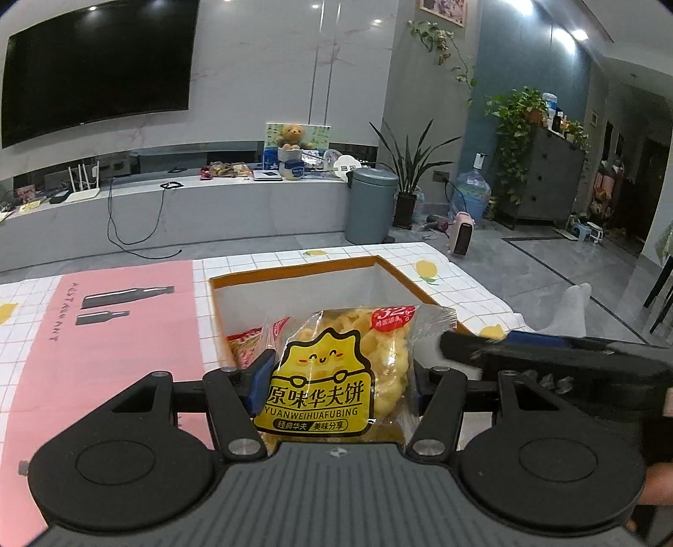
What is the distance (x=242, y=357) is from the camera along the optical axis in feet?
0.983

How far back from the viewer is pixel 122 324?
1.208 ft

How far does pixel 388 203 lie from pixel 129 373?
4.755 ft

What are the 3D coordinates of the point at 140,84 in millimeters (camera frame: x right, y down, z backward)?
(-954, -958, -1063)

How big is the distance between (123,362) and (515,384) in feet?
1.305

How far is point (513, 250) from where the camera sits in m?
1.928

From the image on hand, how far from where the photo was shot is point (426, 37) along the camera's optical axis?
1.552m

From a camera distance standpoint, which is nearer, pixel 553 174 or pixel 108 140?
pixel 108 140

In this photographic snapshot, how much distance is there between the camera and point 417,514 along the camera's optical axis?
4.4 cm

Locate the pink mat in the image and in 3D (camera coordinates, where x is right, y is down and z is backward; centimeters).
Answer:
(117, 319), at (-32.1, 5.2, -37.4)

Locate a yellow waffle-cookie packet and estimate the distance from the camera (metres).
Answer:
(336, 374), 0.115 metres

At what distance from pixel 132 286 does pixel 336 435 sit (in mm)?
488

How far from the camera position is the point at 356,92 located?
162.1cm

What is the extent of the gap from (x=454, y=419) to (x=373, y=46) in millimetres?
2044

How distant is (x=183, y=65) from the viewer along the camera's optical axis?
3.621ft

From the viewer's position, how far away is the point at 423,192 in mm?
2187

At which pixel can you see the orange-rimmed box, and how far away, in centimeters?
(294, 269), 34.5 centimeters

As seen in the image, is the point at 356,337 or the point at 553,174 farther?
the point at 553,174

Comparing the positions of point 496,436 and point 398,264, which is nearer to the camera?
point 496,436

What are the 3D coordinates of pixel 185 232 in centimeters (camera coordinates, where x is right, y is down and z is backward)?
(-75.7, -25.3, -141.6)
